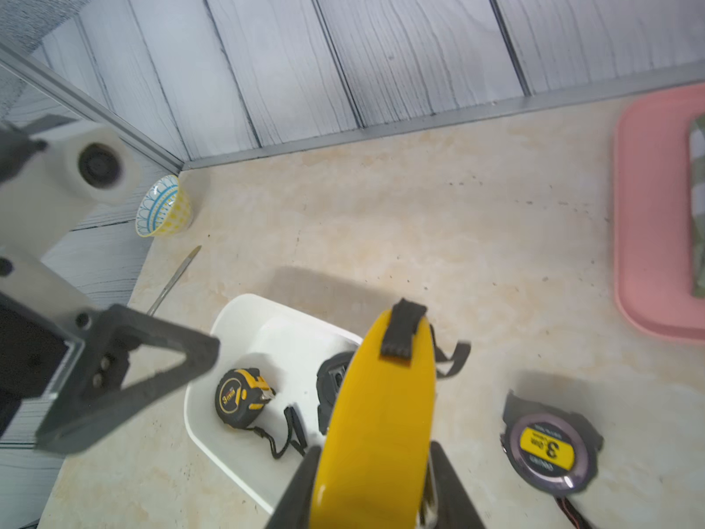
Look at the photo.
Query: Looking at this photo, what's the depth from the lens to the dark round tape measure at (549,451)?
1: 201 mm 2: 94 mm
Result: 1
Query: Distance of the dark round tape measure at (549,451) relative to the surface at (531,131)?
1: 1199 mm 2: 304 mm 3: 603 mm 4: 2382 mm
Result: 2
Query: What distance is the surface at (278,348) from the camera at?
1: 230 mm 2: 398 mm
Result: 2
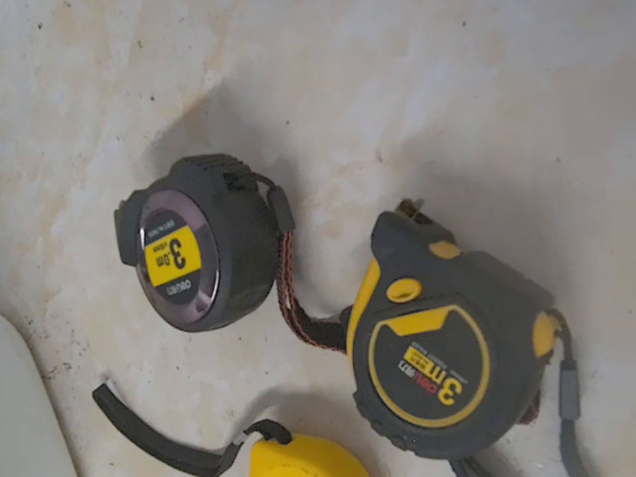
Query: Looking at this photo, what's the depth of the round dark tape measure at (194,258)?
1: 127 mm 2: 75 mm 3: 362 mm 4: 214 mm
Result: 4
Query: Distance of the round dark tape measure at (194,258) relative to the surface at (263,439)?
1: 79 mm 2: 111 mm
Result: 1
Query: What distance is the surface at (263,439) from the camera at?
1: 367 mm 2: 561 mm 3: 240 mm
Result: 3
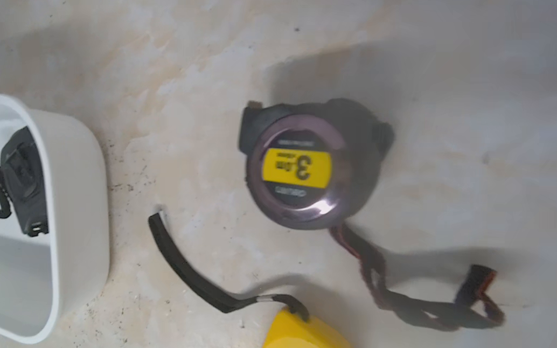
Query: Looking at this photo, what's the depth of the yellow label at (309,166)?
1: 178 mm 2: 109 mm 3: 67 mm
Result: 1
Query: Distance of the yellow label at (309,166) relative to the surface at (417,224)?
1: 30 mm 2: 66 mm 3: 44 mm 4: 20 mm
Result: 2
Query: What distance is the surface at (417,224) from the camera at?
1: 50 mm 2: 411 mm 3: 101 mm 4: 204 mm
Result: 4
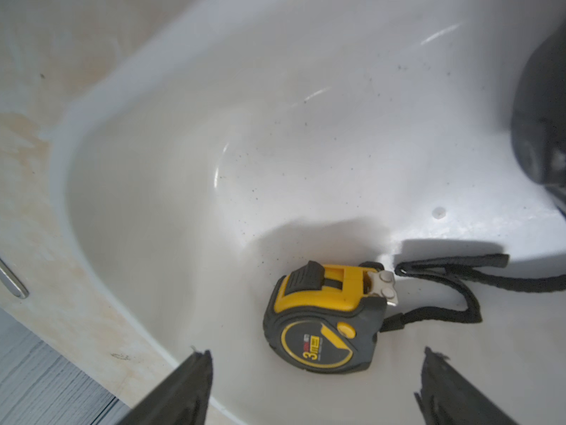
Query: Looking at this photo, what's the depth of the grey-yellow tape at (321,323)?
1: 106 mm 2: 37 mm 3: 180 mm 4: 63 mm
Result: 1
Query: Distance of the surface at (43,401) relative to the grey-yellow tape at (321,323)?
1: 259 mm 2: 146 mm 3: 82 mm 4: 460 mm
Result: 4
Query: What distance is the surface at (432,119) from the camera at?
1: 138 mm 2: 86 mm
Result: 2
